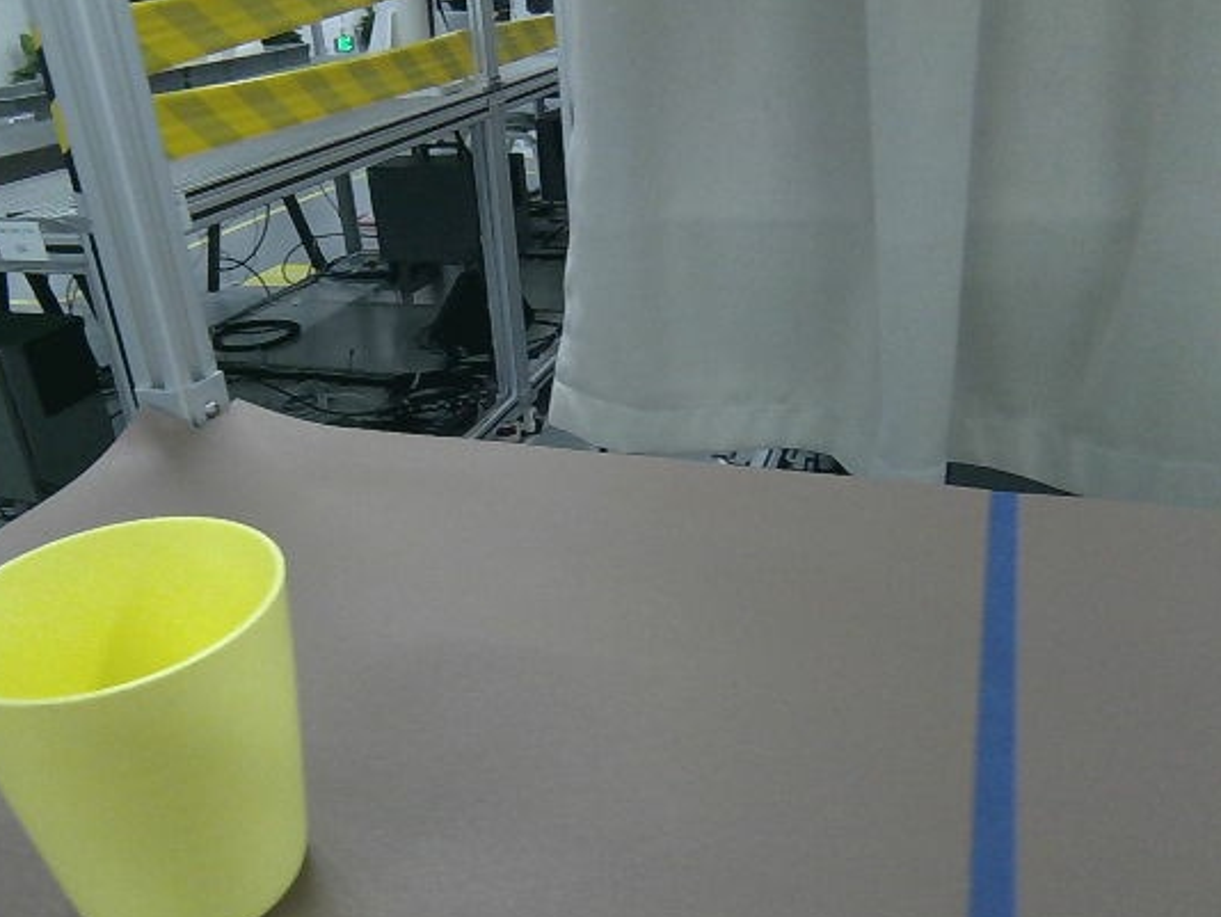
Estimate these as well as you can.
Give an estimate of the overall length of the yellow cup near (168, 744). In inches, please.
4.3 inches.
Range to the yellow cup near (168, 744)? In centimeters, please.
22.9 centimeters, roughly.
